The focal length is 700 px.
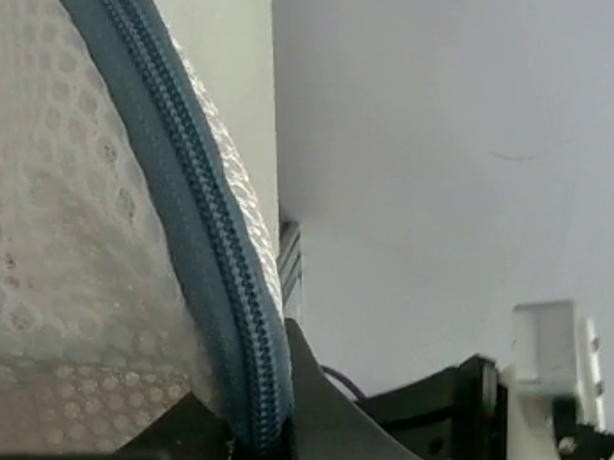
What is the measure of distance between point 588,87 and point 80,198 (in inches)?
26.51

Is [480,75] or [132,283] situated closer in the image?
[132,283]

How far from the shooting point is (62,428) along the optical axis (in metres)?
0.120

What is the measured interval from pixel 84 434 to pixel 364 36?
635mm

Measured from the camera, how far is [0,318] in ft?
0.344

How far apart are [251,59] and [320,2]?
0.458 ft

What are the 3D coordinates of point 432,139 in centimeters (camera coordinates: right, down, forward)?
(13.2, -9.6, 75.0)

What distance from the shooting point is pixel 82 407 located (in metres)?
0.120

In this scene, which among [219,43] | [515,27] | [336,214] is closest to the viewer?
[219,43]

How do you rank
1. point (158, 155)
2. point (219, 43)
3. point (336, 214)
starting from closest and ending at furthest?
1. point (158, 155)
2. point (219, 43)
3. point (336, 214)

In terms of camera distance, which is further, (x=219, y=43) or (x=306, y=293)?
(x=306, y=293)

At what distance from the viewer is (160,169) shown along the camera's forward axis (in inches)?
3.47

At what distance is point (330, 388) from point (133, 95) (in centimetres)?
5.2

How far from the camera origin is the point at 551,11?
65.5 cm

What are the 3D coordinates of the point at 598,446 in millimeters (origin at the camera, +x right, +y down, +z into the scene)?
(106, 79, 256)

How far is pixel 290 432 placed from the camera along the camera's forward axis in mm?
88

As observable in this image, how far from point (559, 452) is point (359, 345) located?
67.7cm

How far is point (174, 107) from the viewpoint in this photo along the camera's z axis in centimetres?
8.8

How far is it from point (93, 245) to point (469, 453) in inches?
9.44

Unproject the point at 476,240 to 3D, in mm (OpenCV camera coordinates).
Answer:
(192, 13, 803)

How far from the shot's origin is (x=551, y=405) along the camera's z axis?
25.5 centimetres

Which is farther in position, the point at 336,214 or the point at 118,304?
the point at 336,214

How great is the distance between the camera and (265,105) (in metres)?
0.657
